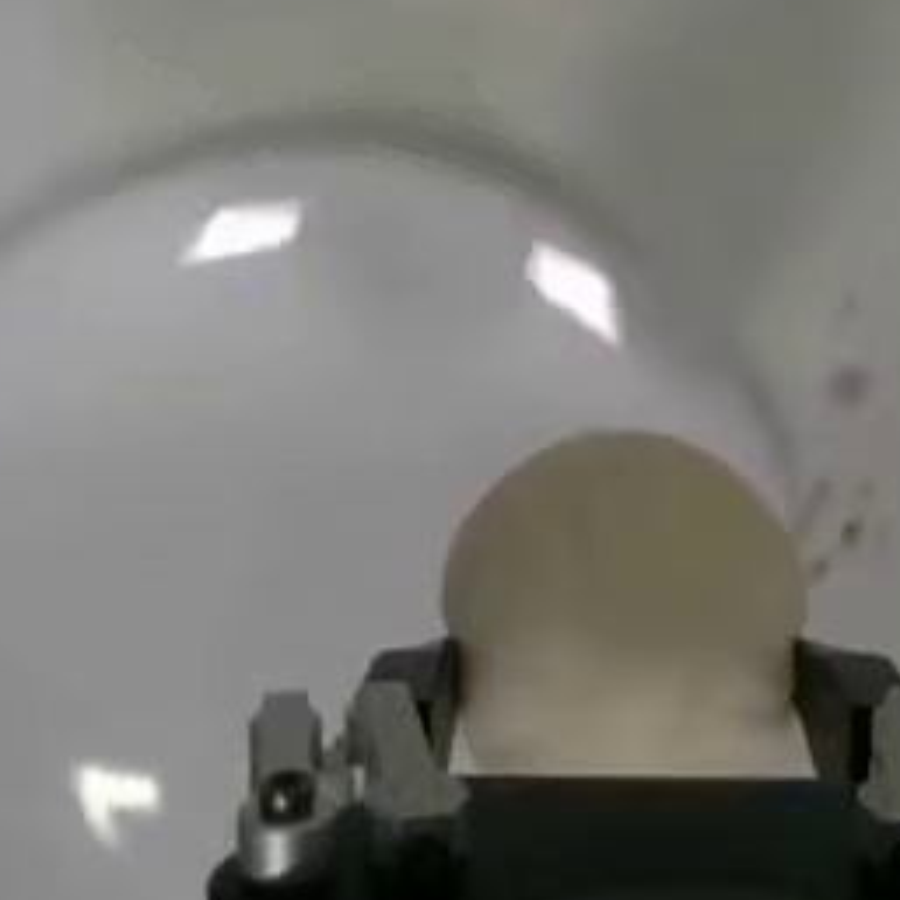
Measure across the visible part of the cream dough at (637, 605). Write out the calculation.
Physical size ~ 7.0 cm
Opposite edges: (446, 605), (803, 605)
Size in pixels = 803 - 446 = 357 px
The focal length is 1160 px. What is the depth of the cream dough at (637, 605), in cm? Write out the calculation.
Distance from the camera = focal length * physical size / size in pixels = 1160 * 7.0 / 357 = 22.7 cm
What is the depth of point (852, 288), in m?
0.440
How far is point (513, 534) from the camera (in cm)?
22.8
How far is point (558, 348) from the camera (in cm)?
40.2
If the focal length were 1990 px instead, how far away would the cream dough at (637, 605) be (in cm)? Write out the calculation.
Distance from the camera = focal length * physical size / size in pixels = 1990 * 7.0 / 357 = 39.0 cm
